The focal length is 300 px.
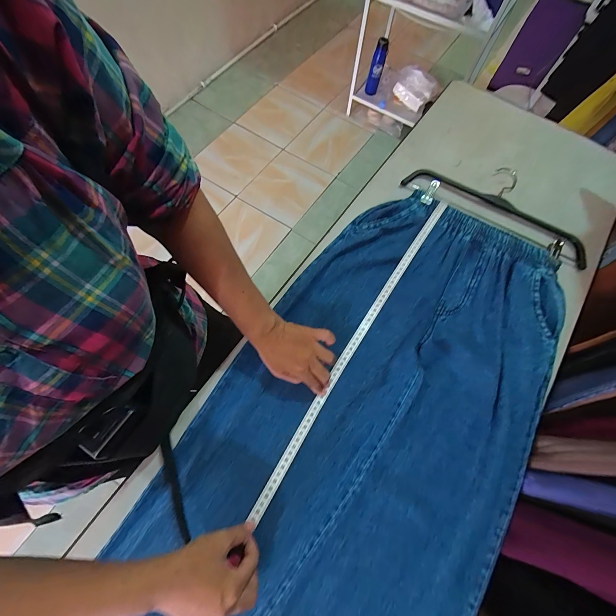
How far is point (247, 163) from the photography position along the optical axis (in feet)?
5.08

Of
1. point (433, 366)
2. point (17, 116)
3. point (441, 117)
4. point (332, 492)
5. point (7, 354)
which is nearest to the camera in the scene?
point (17, 116)

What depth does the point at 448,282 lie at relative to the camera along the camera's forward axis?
1.673 feet

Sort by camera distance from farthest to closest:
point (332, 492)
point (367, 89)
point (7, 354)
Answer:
point (367, 89), point (332, 492), point (7, 354)

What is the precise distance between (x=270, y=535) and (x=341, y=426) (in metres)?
0.17

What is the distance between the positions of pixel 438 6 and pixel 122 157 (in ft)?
4.54

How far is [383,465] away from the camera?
416mm

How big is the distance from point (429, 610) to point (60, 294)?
51.4 cm

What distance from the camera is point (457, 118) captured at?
640 millimetres

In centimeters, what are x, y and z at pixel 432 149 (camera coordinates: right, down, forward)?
(29.0, -36.9, 69.1)

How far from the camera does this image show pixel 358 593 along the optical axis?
14.47 inches

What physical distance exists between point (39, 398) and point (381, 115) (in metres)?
1.81

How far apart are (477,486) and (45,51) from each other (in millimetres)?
584

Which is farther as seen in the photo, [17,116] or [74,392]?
[74,392]

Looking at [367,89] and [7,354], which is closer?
[7,354]

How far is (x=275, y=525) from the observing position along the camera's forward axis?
0.39m

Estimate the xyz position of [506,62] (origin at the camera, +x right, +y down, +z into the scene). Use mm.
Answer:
(1020, -1264, 1528)

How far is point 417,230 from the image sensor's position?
53.6 cm

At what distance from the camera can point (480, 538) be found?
0.39 metres

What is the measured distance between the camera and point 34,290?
181 millimetres

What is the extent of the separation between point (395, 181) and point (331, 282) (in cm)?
39.8

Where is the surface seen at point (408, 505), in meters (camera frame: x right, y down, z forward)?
(0.137, 0.270, 0.407)

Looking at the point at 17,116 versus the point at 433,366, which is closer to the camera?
the point at 17,116
